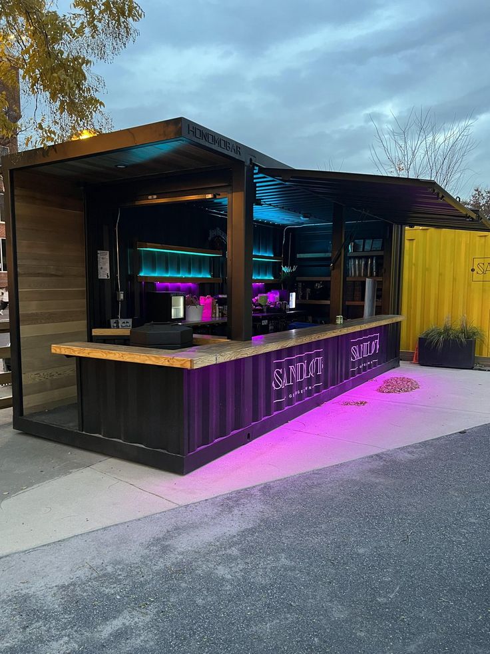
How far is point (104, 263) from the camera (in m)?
5.141
